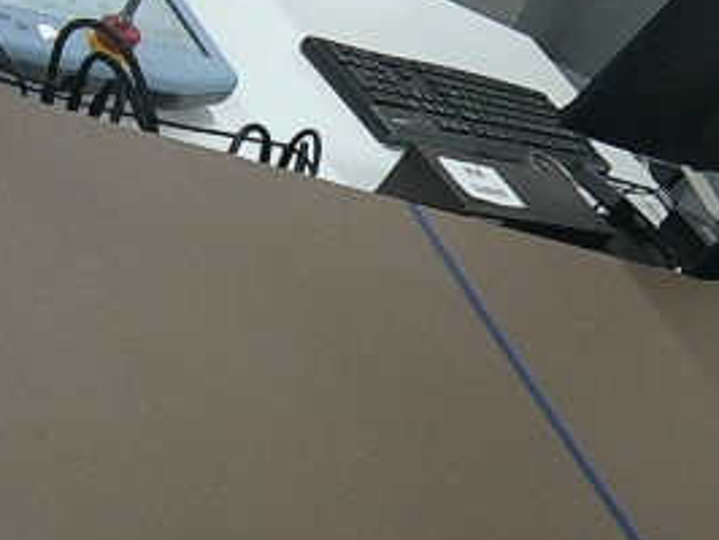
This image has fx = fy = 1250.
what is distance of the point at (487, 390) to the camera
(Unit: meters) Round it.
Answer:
0.66
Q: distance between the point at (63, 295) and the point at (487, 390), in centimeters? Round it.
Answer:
25
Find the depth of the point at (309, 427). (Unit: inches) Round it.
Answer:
21
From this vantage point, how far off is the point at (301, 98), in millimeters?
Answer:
1105
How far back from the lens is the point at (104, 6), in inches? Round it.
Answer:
36
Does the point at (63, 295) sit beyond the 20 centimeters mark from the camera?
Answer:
yes
